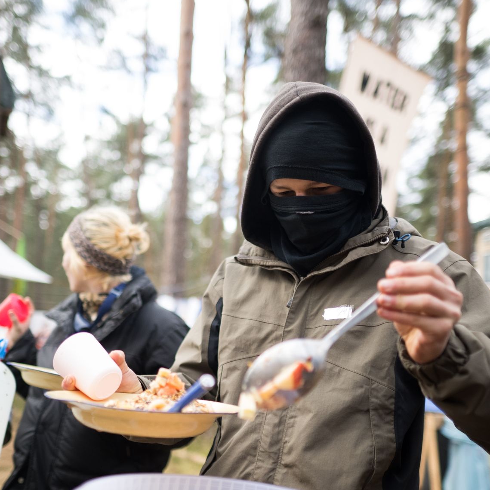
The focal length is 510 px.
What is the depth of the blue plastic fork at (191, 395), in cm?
101.4
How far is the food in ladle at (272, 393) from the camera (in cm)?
92.6
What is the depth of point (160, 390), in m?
1.248
